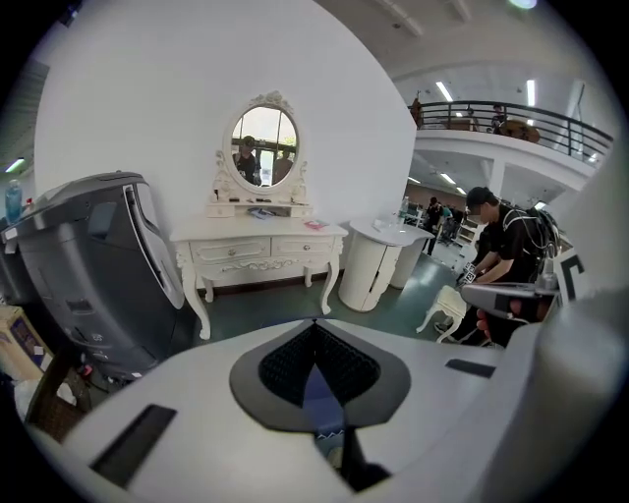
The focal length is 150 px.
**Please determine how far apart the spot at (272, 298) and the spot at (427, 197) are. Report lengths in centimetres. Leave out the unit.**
658

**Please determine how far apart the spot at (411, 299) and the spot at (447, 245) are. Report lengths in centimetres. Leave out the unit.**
455

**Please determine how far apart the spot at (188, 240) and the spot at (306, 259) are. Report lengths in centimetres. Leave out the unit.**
64

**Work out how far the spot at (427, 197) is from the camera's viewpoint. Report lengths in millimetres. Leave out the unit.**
4891

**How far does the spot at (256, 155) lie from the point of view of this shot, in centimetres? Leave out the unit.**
88

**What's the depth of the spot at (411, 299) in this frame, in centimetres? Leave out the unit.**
158

